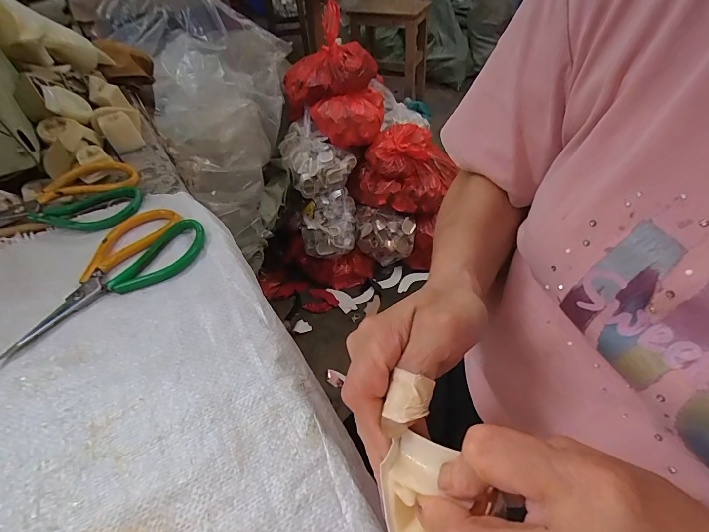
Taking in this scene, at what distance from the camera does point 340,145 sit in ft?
3.501

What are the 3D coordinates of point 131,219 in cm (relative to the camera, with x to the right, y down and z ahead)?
(-23.8, -4.9, 38.0)

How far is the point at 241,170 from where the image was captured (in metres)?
0.935

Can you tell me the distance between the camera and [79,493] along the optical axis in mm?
229

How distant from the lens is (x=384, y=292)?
46.88 inches

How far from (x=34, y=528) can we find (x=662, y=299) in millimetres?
379

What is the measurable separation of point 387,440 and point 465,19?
2907mm

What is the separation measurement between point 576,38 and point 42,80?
571mm

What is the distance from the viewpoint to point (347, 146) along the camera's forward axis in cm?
106.4

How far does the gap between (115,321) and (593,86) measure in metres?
0.391

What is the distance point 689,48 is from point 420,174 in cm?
97.0

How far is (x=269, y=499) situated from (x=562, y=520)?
0.574 ft

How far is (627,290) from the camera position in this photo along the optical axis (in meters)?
0.180

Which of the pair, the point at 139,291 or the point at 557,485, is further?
the point at 139,291

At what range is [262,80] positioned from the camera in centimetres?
108.3

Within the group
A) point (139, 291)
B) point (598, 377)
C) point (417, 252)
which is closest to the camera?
point (598, 377)

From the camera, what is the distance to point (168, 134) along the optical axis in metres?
0.821

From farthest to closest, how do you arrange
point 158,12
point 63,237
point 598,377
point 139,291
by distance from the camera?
point 158,12 → point 63,237 → point 139,291 → point 598,377

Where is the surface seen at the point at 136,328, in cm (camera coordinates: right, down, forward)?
(-19.0, 5.5, 30.9)

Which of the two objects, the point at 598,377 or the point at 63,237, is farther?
the point at 63,237

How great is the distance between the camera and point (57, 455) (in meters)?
0.246

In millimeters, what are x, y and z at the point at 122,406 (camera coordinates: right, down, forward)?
(-174, 105, 264)

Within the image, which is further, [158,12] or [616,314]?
[158,12]
